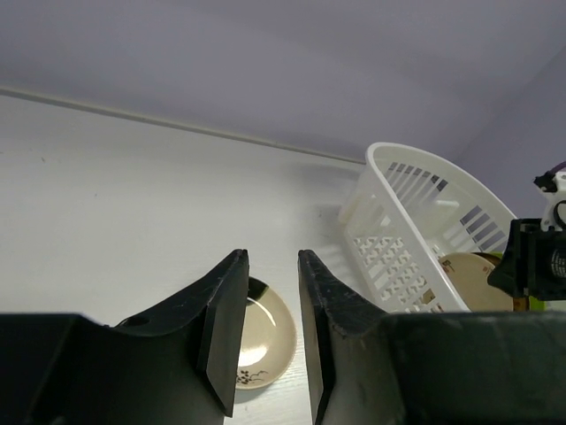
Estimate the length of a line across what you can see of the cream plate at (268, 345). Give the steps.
Physical span ≈ 12.0 cm
Edges: (263, 386), (275, 293)
Span in pixels = √((275 − 263)² + (386 − 293)²) = 94 px
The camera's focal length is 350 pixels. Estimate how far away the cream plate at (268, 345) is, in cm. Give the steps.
Distance from the camera = focal length × physical span / span in pixels = 350 × 12.0 / 94 = 44.7 cm
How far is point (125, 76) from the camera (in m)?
0.60
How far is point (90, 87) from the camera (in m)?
0.60
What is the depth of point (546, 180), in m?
0.40
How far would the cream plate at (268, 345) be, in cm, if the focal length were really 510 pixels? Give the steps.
Distance from the camera = focal length × physical span / span in pixels = 510 × 12.0 / 94 = 65.1 cm
